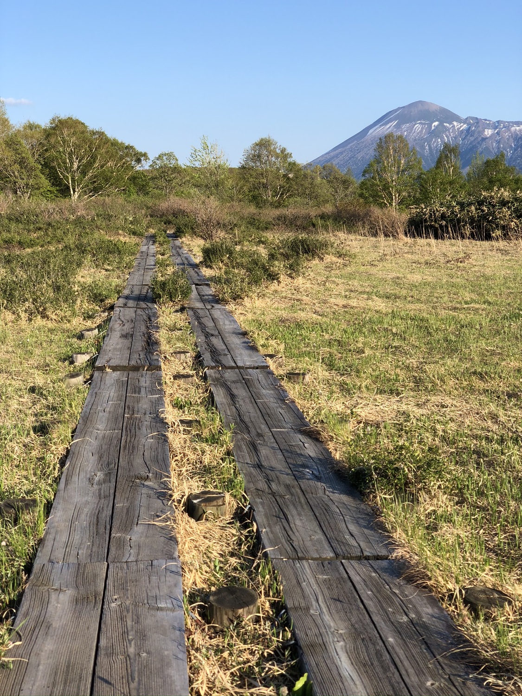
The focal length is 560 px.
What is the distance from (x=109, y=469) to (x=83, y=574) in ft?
3.18

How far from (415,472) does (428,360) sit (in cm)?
300

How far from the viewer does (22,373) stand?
17.9 feet

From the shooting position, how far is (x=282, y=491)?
2.99m

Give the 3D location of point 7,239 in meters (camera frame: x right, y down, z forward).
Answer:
(-7.41, -3.16, 16.25)

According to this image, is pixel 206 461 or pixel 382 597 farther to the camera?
pixel 206 461

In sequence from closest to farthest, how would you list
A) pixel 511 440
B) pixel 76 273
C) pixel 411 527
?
pixel 411 527
pixel 511 440
pixel 76 273

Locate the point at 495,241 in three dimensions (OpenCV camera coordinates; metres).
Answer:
(7.88, -3.56, 18.69)

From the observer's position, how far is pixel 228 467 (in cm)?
322

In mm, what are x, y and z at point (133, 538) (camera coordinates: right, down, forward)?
(-573, 853, 2500)

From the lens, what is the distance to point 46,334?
7.07 metres

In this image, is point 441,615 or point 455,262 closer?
point 441,615

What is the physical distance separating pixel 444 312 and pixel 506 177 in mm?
35879

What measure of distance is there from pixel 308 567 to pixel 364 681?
0.62 meters

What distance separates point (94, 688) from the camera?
1.68 m

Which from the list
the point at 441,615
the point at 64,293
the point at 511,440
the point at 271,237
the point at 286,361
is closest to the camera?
the point at 441,615

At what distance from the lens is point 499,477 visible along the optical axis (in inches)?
135

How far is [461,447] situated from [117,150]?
188ft

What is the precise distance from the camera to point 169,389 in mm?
4660

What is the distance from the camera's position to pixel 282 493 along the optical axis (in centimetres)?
296

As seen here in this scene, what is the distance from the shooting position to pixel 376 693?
1707 mm

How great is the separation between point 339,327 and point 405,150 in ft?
119

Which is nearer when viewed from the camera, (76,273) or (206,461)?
(206,461)
